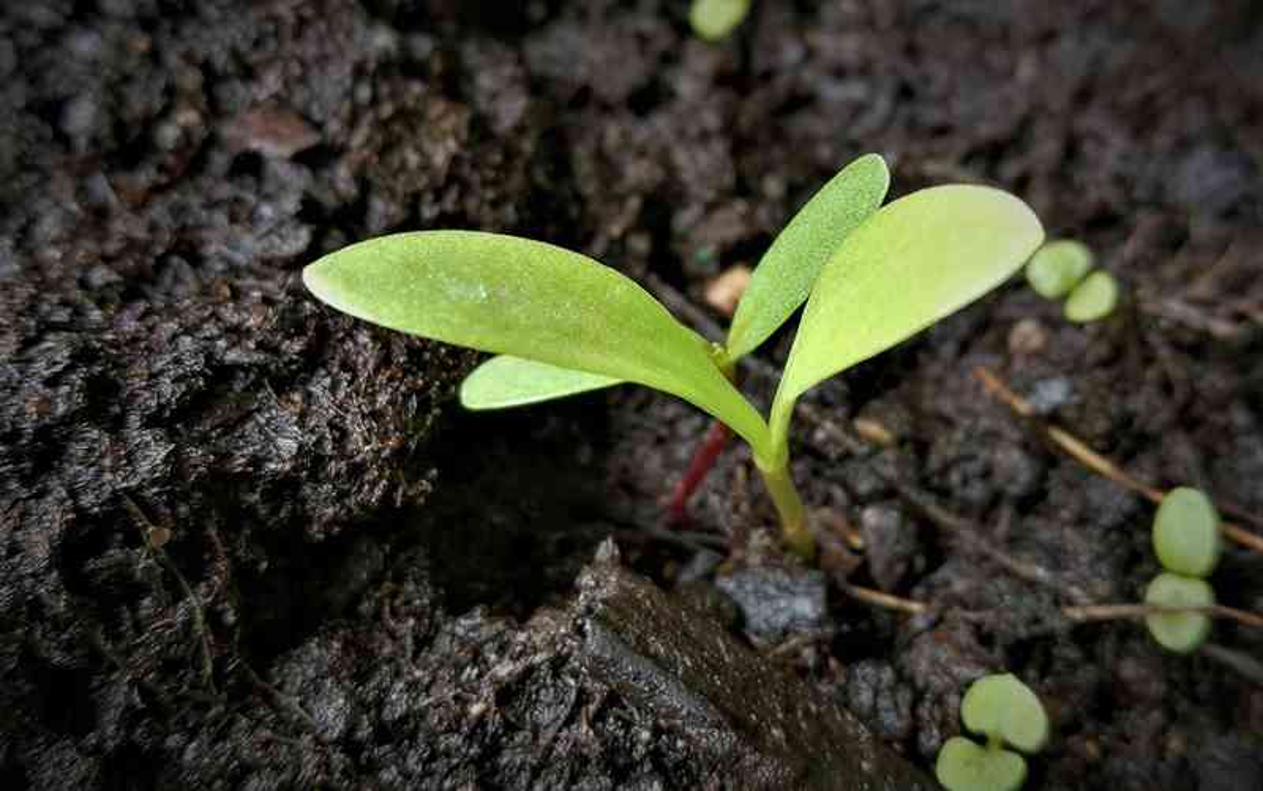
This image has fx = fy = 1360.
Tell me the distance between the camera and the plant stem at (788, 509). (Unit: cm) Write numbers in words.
Seven centimetres.
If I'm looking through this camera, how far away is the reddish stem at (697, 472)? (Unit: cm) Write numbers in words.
Seven centimetres.
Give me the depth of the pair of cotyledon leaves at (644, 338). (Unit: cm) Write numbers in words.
Six centimetres.
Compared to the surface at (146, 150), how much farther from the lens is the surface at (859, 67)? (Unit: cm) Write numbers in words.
Two centimetres.
